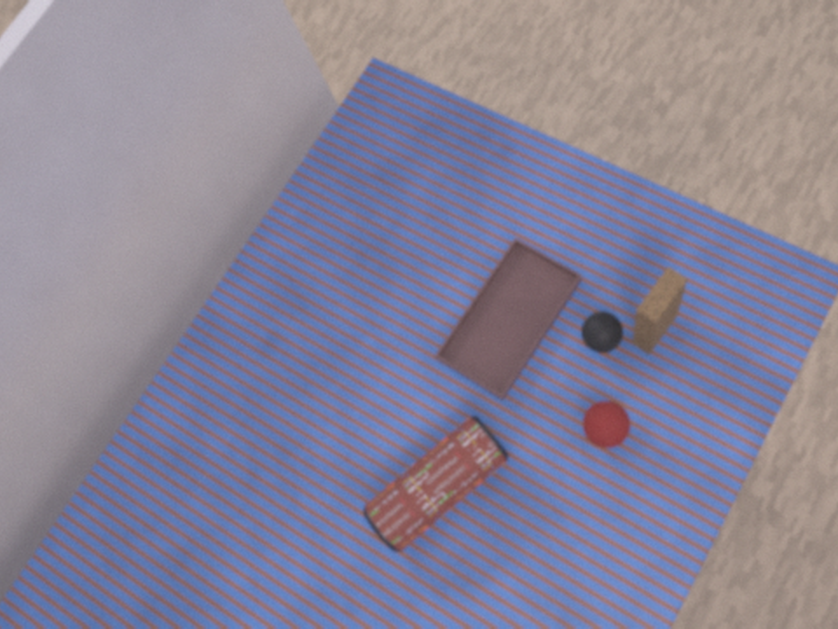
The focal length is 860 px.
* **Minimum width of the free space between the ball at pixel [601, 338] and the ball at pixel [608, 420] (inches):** 1.8 inches
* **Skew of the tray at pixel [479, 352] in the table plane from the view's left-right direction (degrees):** 55 degrees
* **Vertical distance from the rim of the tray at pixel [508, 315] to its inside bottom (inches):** 0.4 inches
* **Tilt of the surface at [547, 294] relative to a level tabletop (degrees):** 0 degrees
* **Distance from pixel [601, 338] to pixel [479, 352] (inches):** 4.8 inches
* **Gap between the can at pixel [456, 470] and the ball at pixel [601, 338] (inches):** 4.8 inches
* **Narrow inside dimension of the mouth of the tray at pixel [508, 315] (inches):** 2.9 inches
